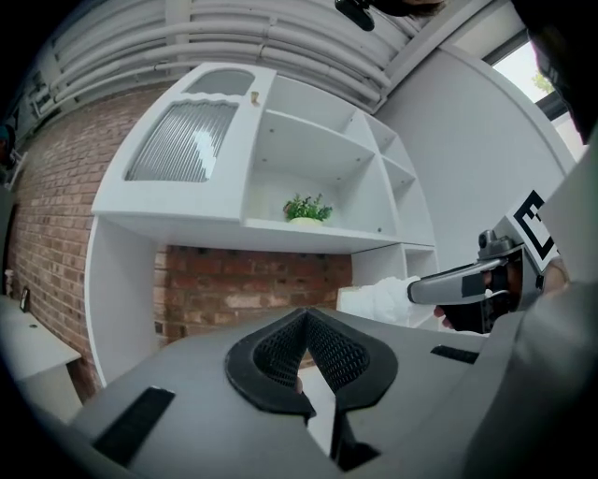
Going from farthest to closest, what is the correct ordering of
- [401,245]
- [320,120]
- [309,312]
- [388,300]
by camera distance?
[320,120], [401,245], [388,300], [309,312]

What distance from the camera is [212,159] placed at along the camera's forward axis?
19.9 cm

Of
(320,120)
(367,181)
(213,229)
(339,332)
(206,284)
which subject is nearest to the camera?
(339,332)

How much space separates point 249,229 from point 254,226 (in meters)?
0.015

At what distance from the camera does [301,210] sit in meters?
0.434

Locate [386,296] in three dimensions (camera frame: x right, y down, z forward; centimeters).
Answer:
(9.7, 6.7, 14.3)

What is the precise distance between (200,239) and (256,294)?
27.3cm

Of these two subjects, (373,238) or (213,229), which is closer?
(213,229)

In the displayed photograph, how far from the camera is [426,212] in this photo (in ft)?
1.590

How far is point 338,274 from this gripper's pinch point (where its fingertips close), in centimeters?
52.2

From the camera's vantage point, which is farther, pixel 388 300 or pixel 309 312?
pixel 388 300

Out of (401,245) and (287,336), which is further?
(401,245)

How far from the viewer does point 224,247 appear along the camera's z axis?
387 millimetres

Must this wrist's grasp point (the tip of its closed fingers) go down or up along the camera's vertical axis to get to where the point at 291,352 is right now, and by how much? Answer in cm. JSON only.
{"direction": "down", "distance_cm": 2.3}

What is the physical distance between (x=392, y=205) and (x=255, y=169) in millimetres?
490

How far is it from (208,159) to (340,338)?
11.49 inches

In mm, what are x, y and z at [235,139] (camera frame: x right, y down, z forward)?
(-123, -181, 217)

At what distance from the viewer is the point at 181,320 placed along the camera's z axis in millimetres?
346

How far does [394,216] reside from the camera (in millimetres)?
367

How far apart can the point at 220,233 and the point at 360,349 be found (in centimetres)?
26.6

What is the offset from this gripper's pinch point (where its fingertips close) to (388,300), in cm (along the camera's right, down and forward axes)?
(8.9, 1.8, 2.9)

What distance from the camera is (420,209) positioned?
51.2 cm

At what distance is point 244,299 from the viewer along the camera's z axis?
442 millimetres

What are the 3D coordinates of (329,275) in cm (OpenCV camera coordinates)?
(11.3, 15.9, 58.0)

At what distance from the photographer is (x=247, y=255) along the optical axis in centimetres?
47.9

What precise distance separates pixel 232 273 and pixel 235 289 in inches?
2.20

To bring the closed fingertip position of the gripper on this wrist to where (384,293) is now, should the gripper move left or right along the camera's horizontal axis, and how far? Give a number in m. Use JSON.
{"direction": "right", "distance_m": 0.089}
